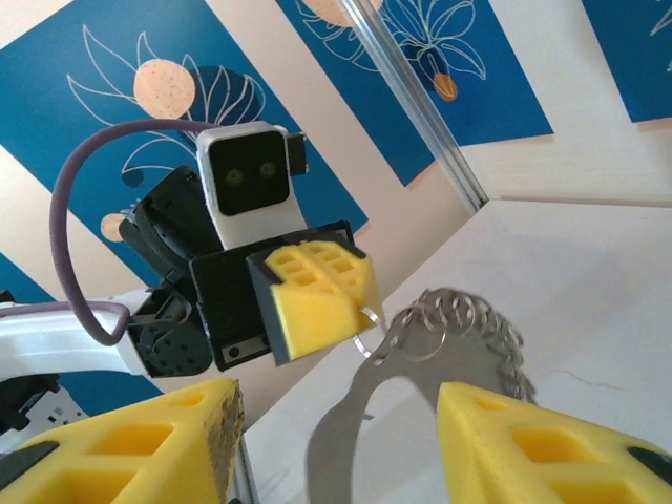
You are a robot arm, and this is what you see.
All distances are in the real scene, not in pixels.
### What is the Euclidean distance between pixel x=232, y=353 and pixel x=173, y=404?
15.7 cm

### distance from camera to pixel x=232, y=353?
22.9 cm

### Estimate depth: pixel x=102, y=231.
71.8 cm

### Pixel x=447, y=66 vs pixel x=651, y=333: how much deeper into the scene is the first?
29.8 cm

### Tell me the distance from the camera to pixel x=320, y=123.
81.9 cm

